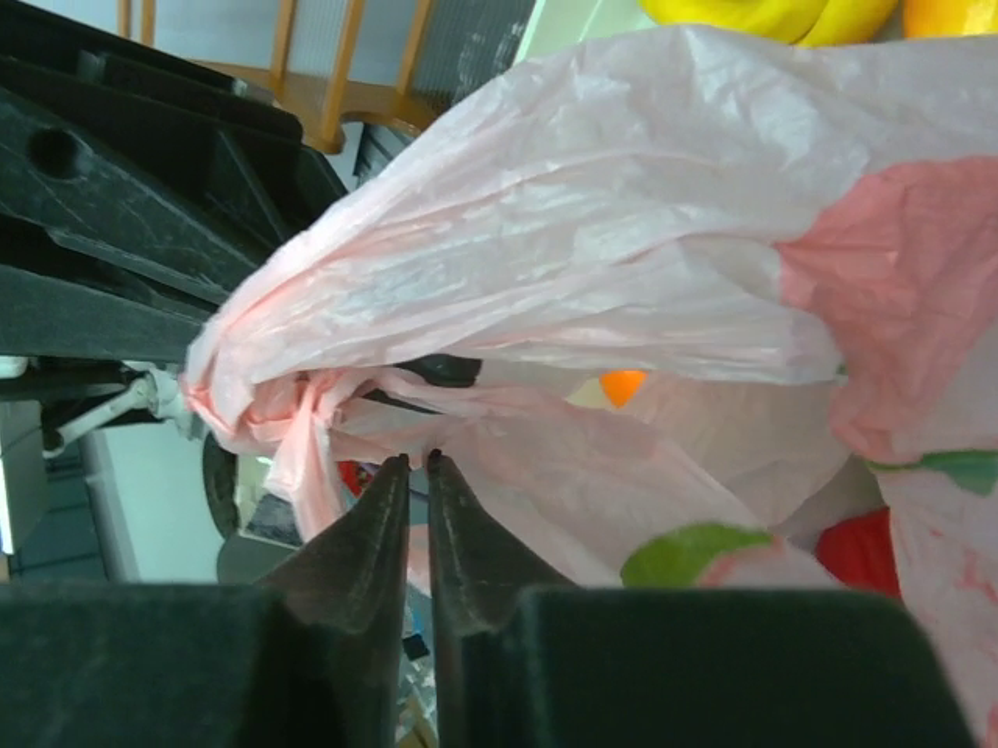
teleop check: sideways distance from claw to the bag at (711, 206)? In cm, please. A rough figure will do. It comes to 5 cm to the right.
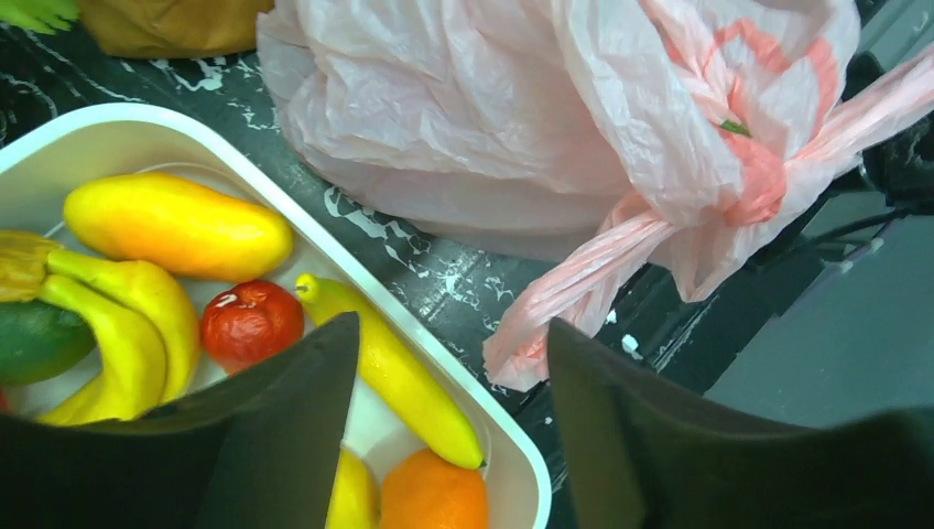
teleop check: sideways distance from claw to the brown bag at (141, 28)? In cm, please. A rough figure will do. It comes to 16 cm to the left.
